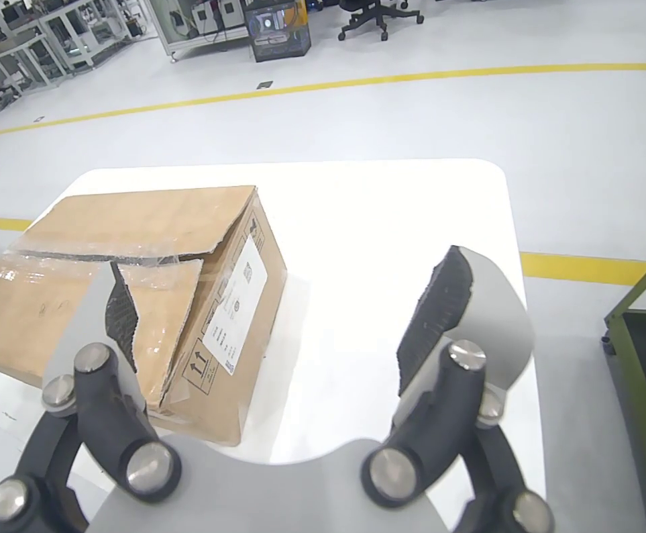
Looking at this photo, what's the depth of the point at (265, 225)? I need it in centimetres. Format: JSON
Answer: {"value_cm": 37.4}
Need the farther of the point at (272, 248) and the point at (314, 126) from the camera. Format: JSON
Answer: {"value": "point at (314, 126)"}
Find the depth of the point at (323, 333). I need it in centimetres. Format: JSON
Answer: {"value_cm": 41.4}
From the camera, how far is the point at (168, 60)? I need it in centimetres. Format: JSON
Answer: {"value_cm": 322.9}
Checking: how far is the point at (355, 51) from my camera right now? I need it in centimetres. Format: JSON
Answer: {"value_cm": 251.5}
